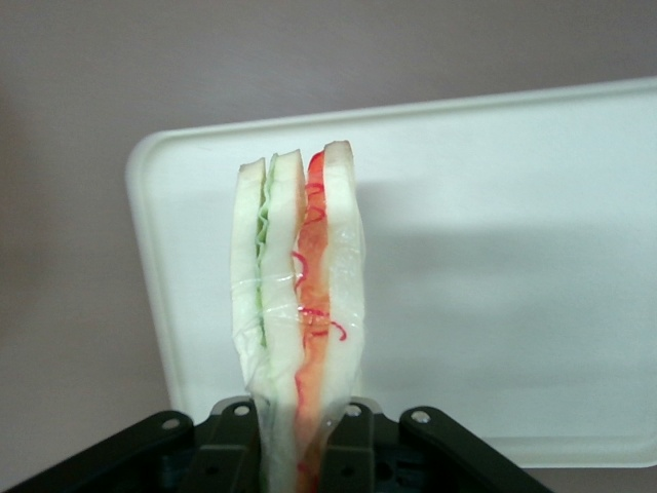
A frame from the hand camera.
the surface at 348,361 range from camera: 12 cm
farther object (the surface at 265,185 | the surface at 527,130): The surface at 527,130
spatial distance the surface at 527,130 to the surface at 193,48: 22 cm
the surface at 543,327 camera depth: 28 cm
3D dist the surface at 265,185 to the surface at 498,226: 19 cm
the surface at 193,48 z distance from camera: 26 cm
